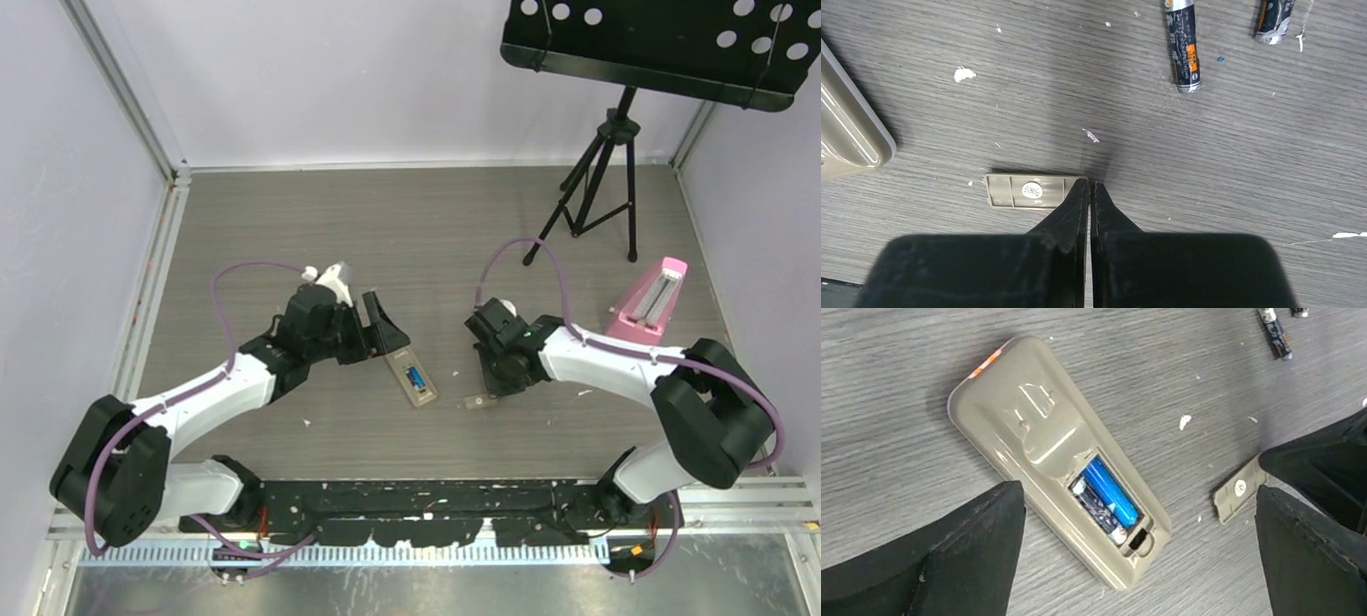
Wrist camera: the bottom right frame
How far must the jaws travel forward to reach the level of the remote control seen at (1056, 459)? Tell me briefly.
I'd say 4.4 cm.
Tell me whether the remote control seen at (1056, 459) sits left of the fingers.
yes
